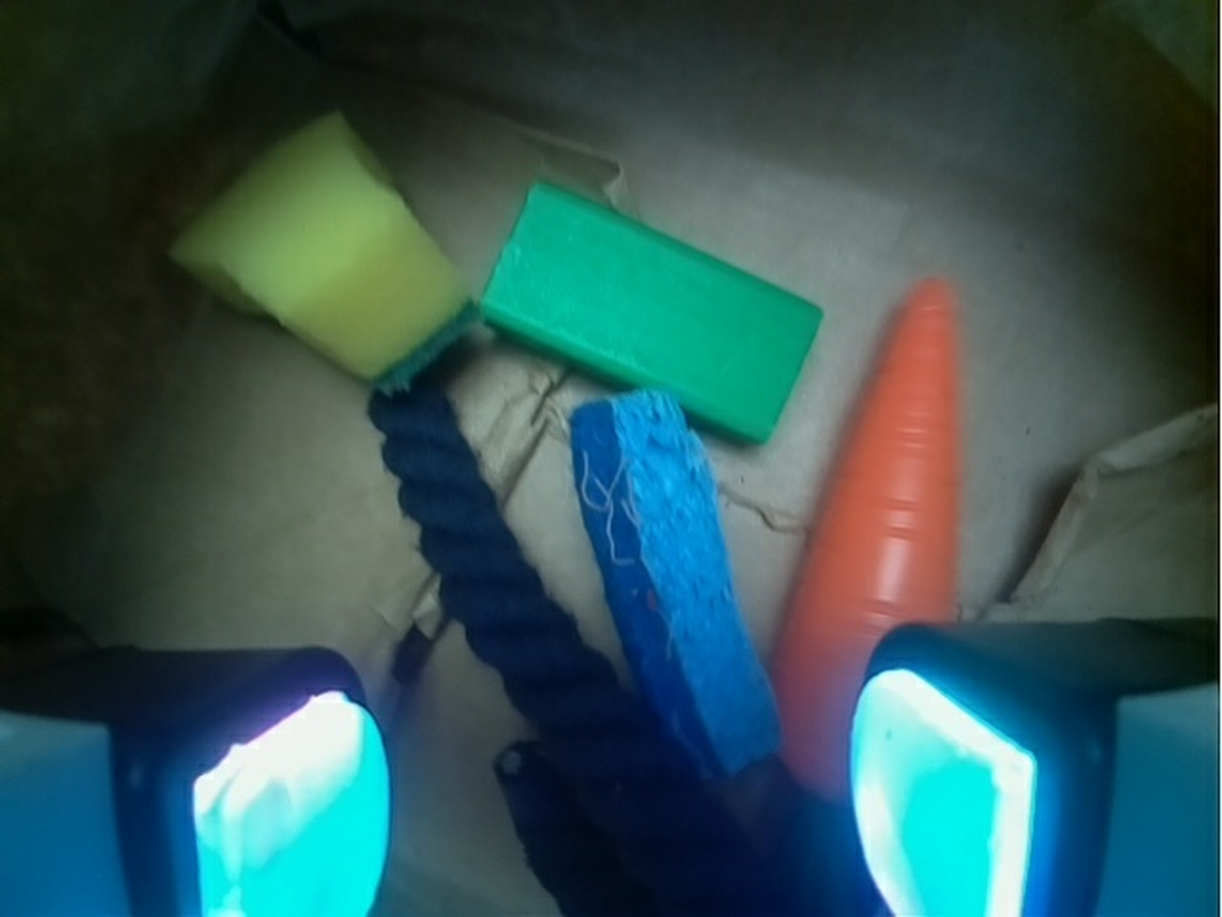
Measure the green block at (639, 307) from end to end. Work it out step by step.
Real span ≈ 6.3 cm
Opposite edges: (504, 247), (795, 378)
Apparent span = √((795 − 504)² + (378 − 247)²) = 319 px
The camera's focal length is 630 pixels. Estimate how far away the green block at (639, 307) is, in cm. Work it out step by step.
Distance = focal length × real span ÷ apparent span = 630 × 6.3 ÷ 319 = 12.4 cm
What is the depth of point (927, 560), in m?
0.112
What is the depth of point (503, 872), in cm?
12.8
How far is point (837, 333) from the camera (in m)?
0.132
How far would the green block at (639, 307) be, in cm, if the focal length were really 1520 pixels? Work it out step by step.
Distance = focal length × real span ÷ apparent span = 1520 × 6.3 ÷ 319 = 30.0 cm
